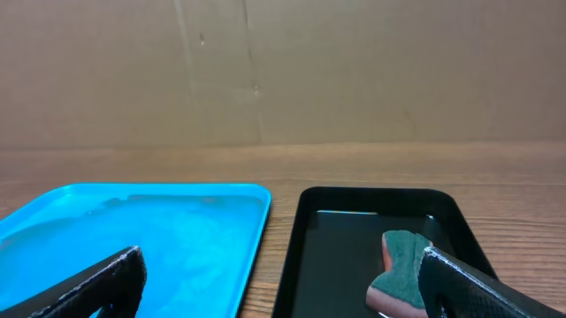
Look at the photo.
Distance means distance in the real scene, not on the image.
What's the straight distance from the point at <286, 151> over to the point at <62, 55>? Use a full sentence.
The direct distance between the point at <286, 151> and the point at <62, 55> works out to 56.3 cm.
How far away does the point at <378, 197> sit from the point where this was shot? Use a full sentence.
The camera's distance to the point at <378, 197> comes out to 37.4 cm.
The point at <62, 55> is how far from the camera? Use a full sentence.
The camera sees the point at <62, 55> at a depth of 65.3 cm.
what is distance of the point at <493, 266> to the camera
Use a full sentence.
Seen from the camera, the point at <493, 266> lies at a depth of 30.0 cm.
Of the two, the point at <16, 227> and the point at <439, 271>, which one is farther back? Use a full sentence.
Ranking the point at <16, 227> and the point at <439, 271> by depth, the farther comes out as the point at <16, 227>.
